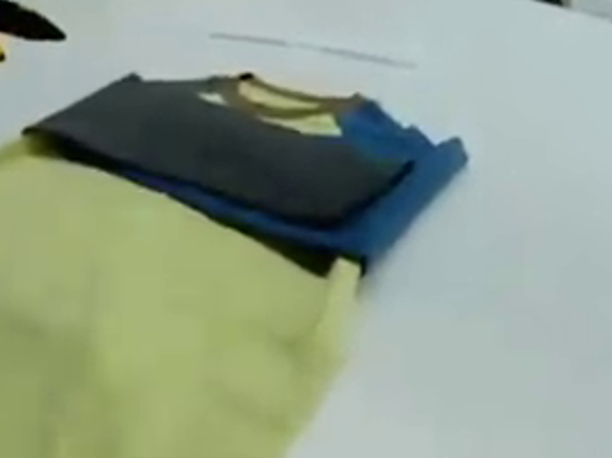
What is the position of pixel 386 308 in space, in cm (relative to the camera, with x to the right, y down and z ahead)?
(3.9, 3.7, 22.8)

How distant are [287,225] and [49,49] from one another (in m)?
0.608

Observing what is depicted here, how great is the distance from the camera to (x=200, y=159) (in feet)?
1.067

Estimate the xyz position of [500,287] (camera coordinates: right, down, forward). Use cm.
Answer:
(10.3, 2.9, 23.8)

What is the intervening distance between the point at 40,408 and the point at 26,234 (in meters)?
0.139

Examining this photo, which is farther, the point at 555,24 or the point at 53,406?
the point at 555,24

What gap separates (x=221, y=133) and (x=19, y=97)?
308 millimetres

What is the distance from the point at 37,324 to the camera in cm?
21.3

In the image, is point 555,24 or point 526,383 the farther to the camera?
point 555,24

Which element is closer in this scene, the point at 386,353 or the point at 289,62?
the point at 386,353

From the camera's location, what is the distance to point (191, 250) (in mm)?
257

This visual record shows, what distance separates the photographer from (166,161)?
32.4 cm

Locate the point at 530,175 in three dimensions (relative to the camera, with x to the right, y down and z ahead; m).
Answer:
(0.163, -0.037, 0.320)

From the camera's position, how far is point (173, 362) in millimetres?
198

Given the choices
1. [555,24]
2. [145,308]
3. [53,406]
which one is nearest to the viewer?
[53,406]

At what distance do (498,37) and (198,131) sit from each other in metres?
0.461

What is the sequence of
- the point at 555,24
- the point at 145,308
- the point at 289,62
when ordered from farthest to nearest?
the point at 555,24
the point at 289,62
the point at 145,308

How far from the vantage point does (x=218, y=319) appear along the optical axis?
0.718 feet

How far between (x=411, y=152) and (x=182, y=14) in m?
0.569

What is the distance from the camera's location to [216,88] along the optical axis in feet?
1.441

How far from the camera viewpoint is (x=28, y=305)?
223mm

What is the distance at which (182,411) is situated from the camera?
0.589 feet

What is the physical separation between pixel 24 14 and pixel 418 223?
0.288 m
